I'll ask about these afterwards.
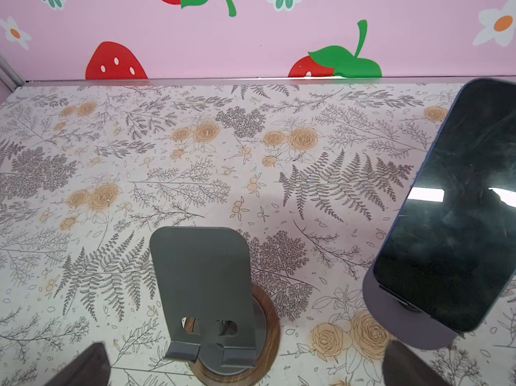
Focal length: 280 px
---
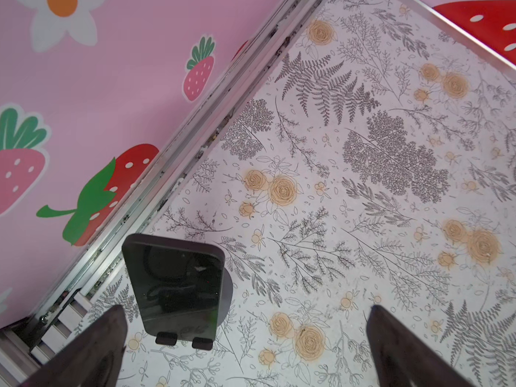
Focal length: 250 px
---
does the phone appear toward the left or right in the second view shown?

left

